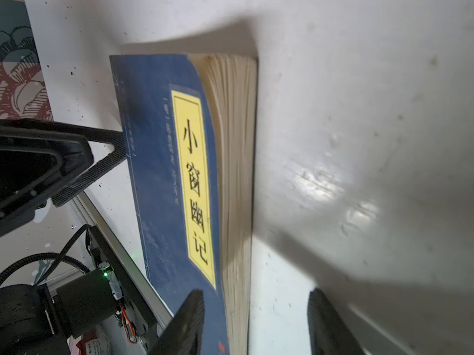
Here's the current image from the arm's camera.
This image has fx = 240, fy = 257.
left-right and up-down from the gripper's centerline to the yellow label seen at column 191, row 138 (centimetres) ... 2.5 left, 5.4 up
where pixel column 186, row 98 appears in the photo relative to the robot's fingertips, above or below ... above
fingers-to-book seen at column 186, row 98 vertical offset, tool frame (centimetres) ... 6.9 up
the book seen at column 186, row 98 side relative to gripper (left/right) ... left
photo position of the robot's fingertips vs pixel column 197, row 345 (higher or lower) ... higher
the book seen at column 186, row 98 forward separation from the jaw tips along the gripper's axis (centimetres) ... 3.0
